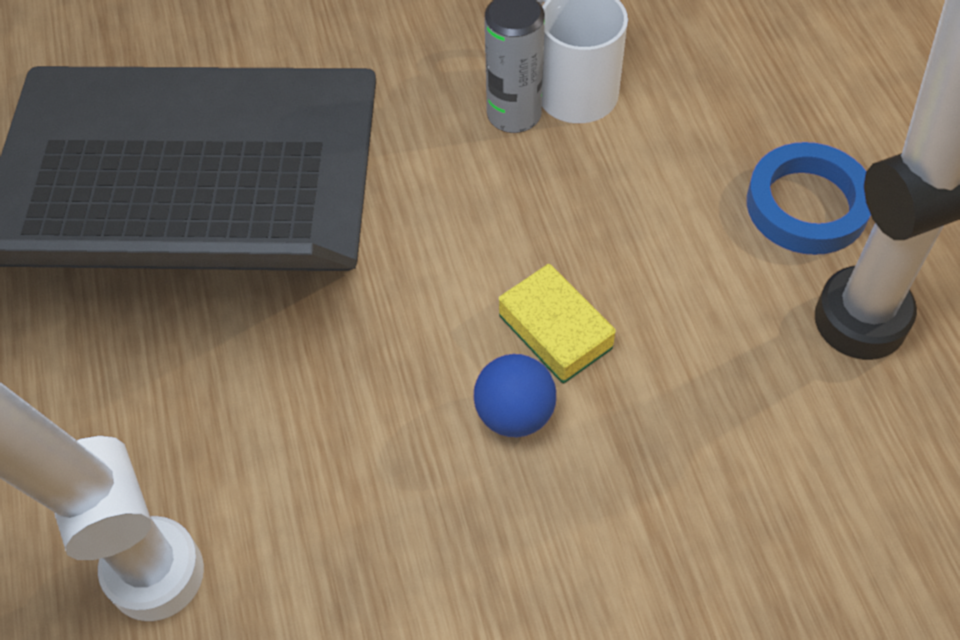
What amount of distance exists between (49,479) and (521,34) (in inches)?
21.59

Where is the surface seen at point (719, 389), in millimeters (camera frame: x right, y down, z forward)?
(199, 58, 949)

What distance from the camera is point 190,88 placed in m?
1.123

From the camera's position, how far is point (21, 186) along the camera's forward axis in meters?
1.063

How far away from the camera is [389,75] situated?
114.2 centimetres

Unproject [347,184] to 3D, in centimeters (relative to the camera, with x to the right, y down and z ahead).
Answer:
(-12.2, -12.5, 105.6)

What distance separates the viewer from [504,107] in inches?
41.97

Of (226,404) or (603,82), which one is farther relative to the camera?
(603,82)

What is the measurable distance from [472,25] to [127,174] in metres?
0.379

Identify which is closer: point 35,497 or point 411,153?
point 35,497

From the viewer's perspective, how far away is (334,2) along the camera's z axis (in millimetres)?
1198

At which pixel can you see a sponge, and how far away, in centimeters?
[556,323], 94.9 centimeters

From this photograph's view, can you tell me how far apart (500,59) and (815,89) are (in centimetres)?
32.8

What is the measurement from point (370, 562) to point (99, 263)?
0.353m

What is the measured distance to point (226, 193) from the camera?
3.451 ft

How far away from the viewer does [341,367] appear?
96.8 centimetres

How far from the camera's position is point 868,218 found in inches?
39.72

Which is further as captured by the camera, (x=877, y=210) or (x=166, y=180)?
(x=166, y=180)
